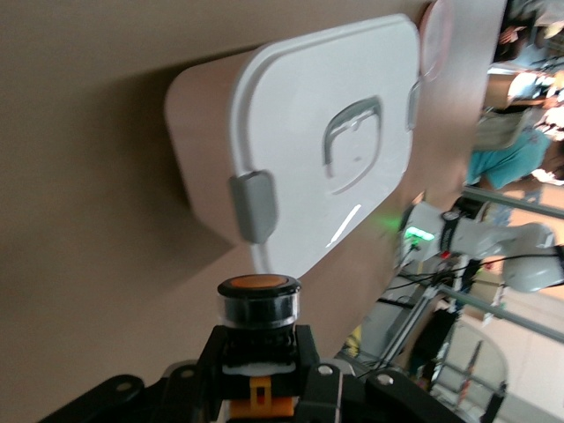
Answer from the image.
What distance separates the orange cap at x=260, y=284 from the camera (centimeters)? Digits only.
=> 14
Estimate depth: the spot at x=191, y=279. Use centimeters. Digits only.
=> 46
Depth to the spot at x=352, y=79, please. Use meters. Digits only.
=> 0.34
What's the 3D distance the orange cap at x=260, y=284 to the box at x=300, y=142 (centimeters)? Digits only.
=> 18
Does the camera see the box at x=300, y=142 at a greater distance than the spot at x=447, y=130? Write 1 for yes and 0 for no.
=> 0
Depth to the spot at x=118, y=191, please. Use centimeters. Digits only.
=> 35
